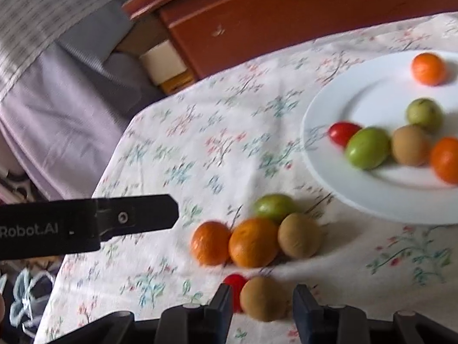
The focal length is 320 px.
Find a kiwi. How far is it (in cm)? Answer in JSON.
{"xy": [300, 236], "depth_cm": 19.5}
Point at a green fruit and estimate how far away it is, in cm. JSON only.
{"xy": [275, 207], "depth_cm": 21.9}
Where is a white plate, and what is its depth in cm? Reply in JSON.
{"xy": [394, 207], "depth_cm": 18.8}
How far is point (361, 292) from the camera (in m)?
0.179
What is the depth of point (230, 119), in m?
0.354
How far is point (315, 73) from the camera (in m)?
0.329
